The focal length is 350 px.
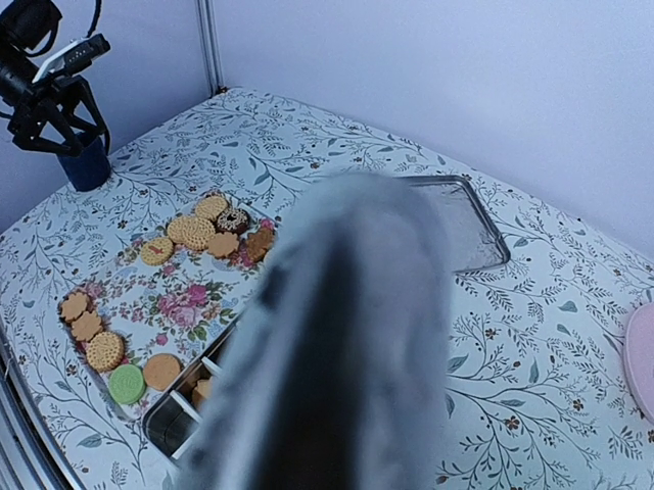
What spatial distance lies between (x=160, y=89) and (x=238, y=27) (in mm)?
233

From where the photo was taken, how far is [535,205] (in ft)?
1.66

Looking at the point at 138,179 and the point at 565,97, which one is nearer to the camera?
the point at 565,97

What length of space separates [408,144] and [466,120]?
11.8 cm

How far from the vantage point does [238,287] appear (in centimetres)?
39.5

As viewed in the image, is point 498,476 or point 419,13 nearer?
point 498,476

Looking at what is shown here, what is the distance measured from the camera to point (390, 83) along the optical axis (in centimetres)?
58.1

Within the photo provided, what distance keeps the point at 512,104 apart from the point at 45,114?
2.081 ft

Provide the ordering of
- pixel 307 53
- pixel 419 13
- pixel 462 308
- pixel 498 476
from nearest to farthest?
1. pixel 498 476
2. pixel 462 308
3. pixel 419 13
4. pixel 307 53

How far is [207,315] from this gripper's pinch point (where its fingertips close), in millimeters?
306

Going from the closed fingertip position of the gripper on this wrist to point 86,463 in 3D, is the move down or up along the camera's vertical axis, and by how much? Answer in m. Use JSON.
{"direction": "down", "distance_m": 0.171}

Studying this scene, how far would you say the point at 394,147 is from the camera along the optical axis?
60.2 centimetres

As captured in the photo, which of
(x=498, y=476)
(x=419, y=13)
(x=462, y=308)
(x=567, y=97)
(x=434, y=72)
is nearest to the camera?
(x=498, y=476)

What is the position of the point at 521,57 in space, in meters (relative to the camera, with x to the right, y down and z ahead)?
(0.289, -0.277, 0.415)

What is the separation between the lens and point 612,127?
382mm

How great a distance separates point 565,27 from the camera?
0.34 metres

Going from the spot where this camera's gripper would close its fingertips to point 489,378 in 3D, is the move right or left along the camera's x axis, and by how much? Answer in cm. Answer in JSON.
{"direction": "right", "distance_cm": 16.8}

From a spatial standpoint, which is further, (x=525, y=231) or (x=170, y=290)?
(x=525, y=231)

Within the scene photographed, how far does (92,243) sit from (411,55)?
0.60 m

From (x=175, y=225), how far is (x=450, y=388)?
0.40 metres

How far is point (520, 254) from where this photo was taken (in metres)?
0.43

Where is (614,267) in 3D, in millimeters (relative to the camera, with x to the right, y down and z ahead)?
(445, 39, 414)

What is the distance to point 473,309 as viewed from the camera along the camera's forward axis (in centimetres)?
37.7

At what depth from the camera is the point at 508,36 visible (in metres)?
0.41

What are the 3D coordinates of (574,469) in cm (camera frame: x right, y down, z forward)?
(25.1, 23.1, 24.0)

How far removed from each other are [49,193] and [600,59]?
1.00m

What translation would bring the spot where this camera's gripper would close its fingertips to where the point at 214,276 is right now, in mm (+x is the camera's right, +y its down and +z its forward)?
(-139, -12, 311)
